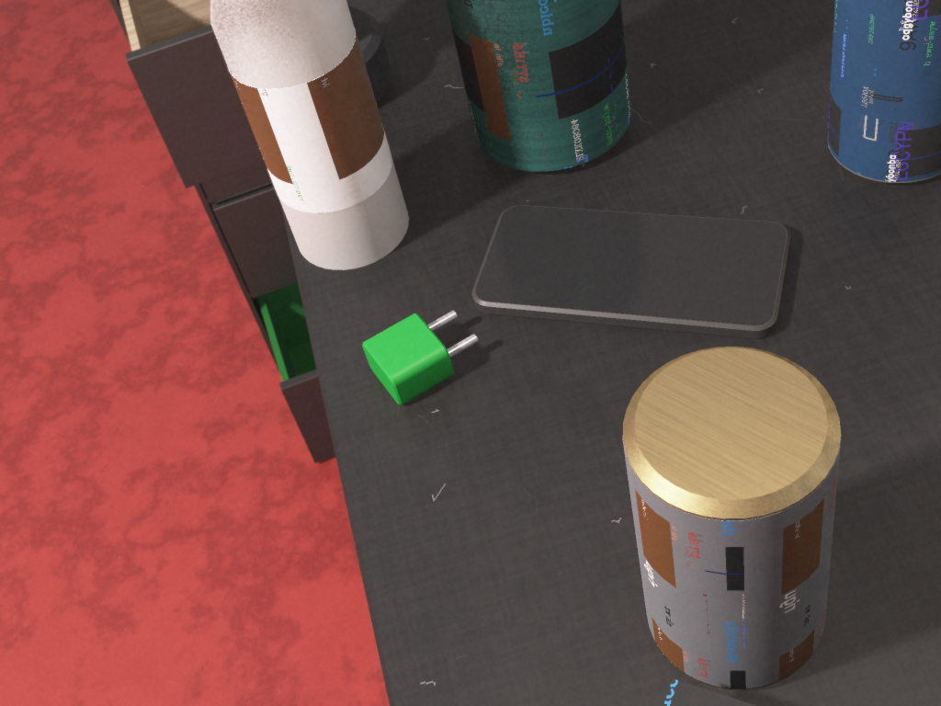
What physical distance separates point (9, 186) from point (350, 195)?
1.642 meters

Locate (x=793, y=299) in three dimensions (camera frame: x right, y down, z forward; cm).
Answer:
(14.7, -2.5, 56.8)

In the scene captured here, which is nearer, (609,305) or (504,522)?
(504,522)

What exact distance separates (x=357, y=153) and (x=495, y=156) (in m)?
0.097

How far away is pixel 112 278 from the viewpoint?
73.73 inches

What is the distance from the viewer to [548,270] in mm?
595

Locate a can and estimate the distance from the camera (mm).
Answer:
(733, 511), 364 mm

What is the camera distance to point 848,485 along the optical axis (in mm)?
500

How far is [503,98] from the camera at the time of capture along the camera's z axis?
0.615 meters

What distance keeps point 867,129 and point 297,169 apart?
0.267 meters

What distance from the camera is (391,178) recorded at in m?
0.615

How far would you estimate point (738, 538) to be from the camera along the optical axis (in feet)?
1.220

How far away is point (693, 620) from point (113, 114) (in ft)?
6.317

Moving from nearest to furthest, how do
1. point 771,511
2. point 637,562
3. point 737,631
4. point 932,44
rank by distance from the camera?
point 771,511
point 737,631
point 637,562
point 932,44

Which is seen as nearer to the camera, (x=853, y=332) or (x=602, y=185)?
(x=853, y=332)

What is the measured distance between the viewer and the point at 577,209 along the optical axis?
619 mm

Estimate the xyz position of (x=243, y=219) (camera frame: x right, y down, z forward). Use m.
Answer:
(-0.265, -0.156, 1.458)

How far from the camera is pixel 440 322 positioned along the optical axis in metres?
0.580
